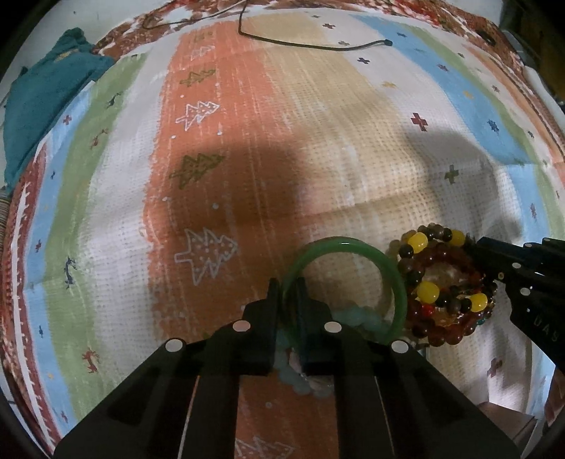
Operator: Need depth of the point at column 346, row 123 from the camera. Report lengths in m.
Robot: 0.148 meters or so.
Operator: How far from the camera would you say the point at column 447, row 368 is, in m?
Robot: The point at column 447, row 368 sits about 0.096 meters away.
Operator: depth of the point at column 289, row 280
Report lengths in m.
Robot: Depth: 0.117 meters.
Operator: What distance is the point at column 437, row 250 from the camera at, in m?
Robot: Somewhere near 0.117 meters.
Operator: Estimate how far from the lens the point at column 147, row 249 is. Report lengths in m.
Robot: The point at column 147, row 249 sits about 0.123 meters away.
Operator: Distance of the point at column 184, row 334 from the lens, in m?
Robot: About 0.108 meters from the camera.
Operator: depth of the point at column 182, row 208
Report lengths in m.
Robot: Roughly 0.130 meters from the viewpoint.
